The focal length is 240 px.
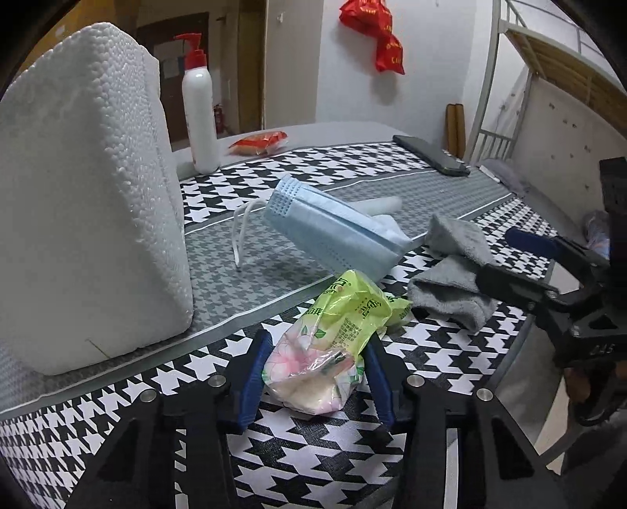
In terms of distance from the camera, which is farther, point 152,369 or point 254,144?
point 254,144

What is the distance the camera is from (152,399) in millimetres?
61

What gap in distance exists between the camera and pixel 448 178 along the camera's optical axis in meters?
0.32

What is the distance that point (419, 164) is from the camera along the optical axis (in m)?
0.35

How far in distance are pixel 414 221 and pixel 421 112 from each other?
1.90m

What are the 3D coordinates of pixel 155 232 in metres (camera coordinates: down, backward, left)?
(-0.017, -0.088, 0.070)

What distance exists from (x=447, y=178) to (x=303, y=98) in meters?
1.28

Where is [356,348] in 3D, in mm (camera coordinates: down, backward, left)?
(34, -104, -19)

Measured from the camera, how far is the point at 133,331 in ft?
0.34

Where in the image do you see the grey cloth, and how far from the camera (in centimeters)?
[451, 282], 13.8 centimeters

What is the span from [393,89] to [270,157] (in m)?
1.53

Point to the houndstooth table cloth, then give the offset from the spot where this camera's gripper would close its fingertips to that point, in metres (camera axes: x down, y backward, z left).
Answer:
[314,443], offset (0.048, 0.034, 0.000)

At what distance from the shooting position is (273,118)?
1595mm

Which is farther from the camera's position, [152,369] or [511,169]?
[511,169]

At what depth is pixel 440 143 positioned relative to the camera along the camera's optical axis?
1.84 meters

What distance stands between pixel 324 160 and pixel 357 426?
0.31 metres

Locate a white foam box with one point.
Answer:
(86, 196)

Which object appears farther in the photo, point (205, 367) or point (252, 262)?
point (252, 262)

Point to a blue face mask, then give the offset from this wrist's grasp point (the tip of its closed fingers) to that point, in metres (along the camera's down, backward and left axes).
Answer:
(333,231), offset (-0.058, -0.004, -0.011)

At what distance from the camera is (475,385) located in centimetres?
11.4

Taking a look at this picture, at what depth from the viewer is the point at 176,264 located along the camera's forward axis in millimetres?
116
